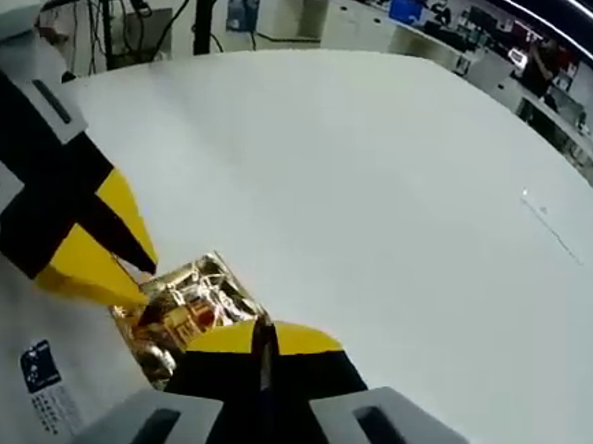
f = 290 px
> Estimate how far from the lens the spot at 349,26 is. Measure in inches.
85.6 inches
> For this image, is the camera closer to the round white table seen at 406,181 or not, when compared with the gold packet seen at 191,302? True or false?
false
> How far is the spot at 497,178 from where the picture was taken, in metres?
0.304 metres
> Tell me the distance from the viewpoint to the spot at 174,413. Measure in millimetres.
52 millimetres
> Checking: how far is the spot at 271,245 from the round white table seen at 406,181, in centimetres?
14.4 centimetres
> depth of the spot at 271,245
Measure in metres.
0.167 metres
